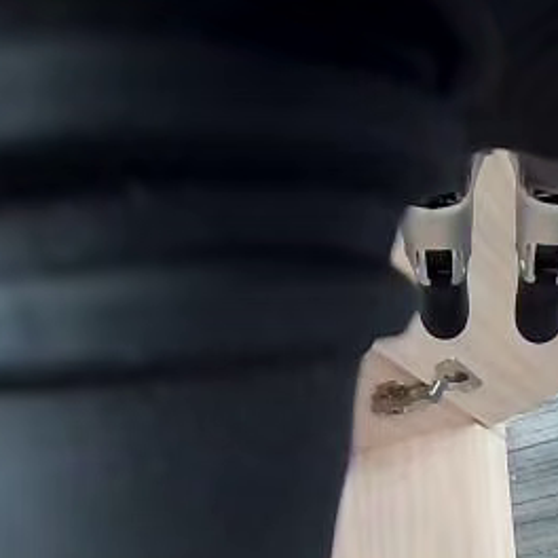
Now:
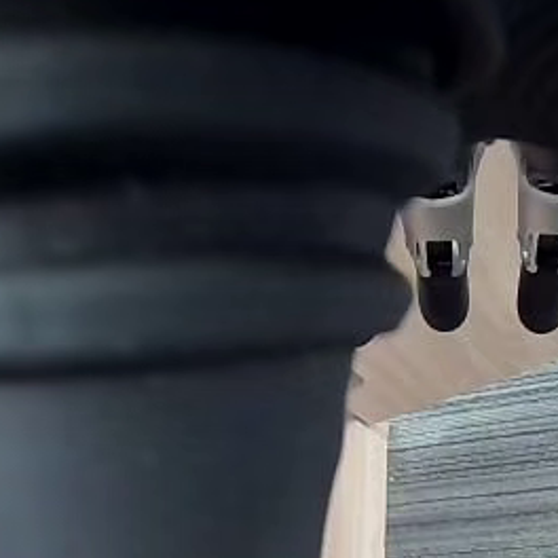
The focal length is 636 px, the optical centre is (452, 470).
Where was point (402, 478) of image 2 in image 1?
[524, 476]
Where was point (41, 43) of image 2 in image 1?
on the gripper
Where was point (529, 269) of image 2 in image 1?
on the gripper
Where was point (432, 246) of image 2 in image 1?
on the gripper
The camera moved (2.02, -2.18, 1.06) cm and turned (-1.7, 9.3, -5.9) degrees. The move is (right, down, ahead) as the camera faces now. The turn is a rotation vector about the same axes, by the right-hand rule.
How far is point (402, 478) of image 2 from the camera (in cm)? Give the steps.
In image 1: (524, 476)
Lens distortion: small
Without the rotation = (524, 476) rotated by (1.7, -9.3, 5.9) degrees = (421, 459)
Shift in x = 421 - 402 = 19 px
Pixels from centre = 421 - 452 = -31 px
Depth = (focal length * move right - pixels from centre * move ahead) / shift = (636 * 2.02 - (-31) * 1.06) / 19 = (1284.72 - (-32.86)) / 19 = 1317.58 / 19 = 69.3 cm
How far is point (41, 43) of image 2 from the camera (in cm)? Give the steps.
In image 1: it moves with the camera, so can't triangulate
Estimated depth ~ 4.1 cm
